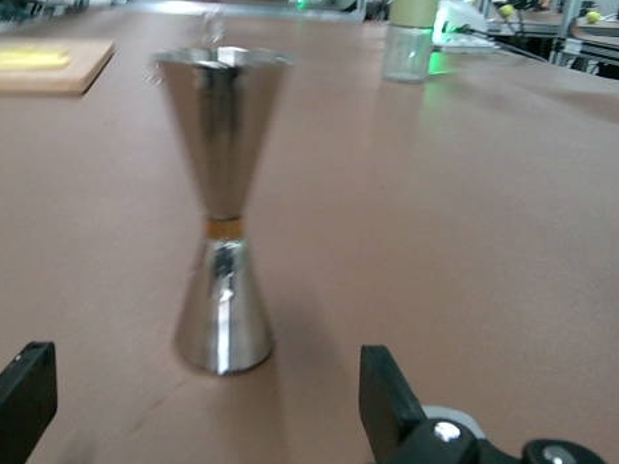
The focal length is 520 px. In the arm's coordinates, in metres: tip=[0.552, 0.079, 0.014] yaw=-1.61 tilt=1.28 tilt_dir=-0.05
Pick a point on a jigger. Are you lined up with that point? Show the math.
Jigger: pixel (221, 87)
Going straight down, the gripper lands at: (209, 413)
Error right in the picture ≈ 0.000 m
Error up in the picture ≈ 0.028 m
Picture right, in the arm's axes = (cos(yaw), sin(yaw)) = (cos(-1.61), sin(-1.61)) = (-0.039, -0.999)
Picture up, in the arm's axes = (-sin(yaw), cos(yaw)) = (0.999, -0.039)
Move = error right × picture right + error up × picture up = 0.000 × (-0.039, -0.999) + 0.028 × (0.999, -0.039) = (0.028, -0.001) m
Target = tip + move = (0.552, 0.079) + (0.028, -0.001) = (0.580, 0.078) m
Length of the move = √(0.028² + (-0.001)²) = 0.028 m
Lined up (within 0.02 m)? 0.028 ≥ 0.02, so no
